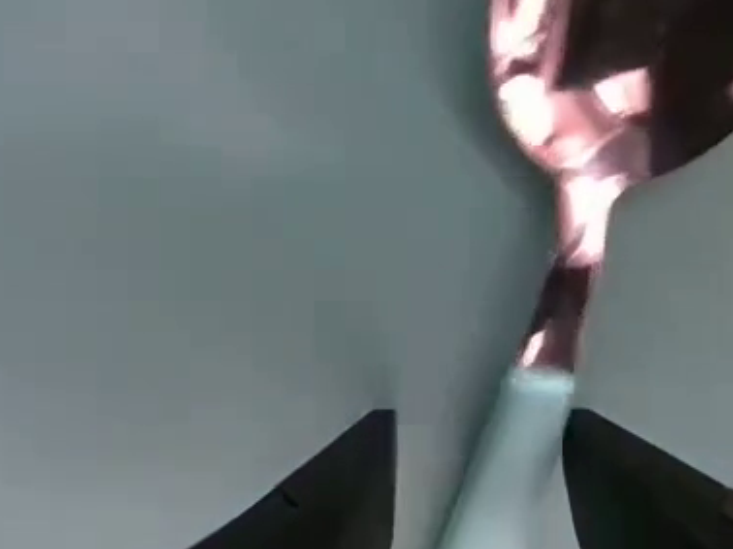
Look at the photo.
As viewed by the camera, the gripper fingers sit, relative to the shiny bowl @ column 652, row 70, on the left.
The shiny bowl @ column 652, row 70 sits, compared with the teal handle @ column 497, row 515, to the right in the photo.
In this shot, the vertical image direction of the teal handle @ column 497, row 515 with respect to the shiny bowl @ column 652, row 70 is down.
